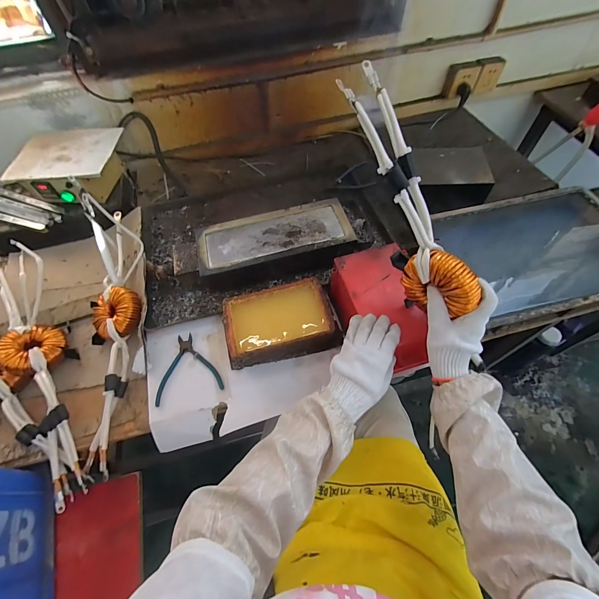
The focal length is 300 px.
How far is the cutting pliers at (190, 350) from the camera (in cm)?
60.4
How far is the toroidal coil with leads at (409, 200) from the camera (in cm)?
42.0
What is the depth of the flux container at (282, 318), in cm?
60.6
